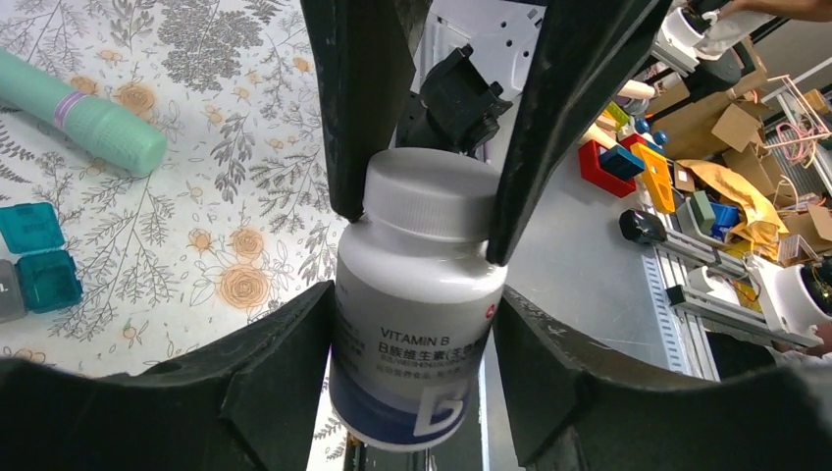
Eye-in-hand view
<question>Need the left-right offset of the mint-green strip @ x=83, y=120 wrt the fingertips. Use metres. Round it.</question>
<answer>0.25 metres left.</answer>
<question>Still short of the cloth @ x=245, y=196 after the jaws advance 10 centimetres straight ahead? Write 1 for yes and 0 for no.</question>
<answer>1</answer>
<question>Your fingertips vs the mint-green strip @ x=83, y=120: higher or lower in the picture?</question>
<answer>Lower.</answer>
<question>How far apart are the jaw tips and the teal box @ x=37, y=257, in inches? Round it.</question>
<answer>Approximately 11 inches.</answer>
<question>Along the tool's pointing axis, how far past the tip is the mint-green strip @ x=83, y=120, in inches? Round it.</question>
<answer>Approximately 8 inches.</answer>
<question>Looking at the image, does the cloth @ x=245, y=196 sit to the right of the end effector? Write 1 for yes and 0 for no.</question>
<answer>0</answer>
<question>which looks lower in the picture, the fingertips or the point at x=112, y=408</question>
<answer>The point at x=112, y=408.</answer>
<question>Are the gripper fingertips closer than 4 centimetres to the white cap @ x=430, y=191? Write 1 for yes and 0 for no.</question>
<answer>0</answer>
